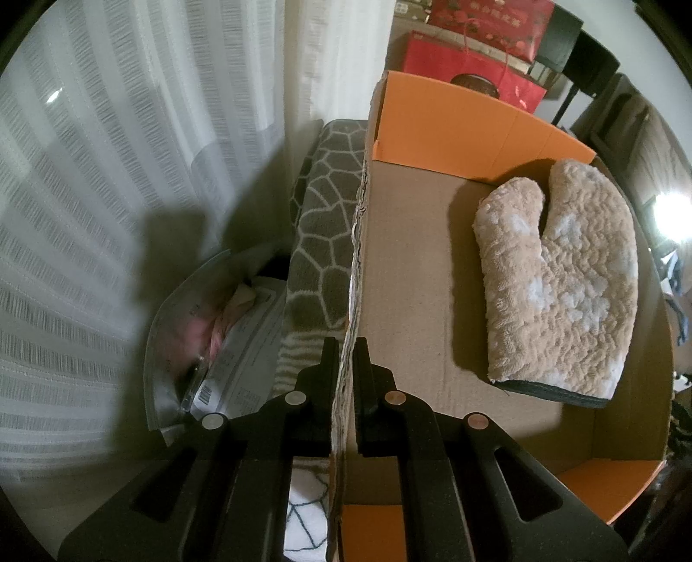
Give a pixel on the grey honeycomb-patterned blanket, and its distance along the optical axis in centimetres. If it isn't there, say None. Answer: (320, 242), 19.6 centimetres
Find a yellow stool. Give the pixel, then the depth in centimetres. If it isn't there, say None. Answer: None
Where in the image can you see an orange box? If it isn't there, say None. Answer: (484, 125)
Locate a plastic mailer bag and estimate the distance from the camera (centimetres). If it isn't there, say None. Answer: (225, 346), 42.8 centimetres
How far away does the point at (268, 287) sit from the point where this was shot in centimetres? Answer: 48.9
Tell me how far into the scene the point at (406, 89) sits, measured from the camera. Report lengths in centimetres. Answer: 16.4
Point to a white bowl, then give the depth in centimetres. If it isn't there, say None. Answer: None
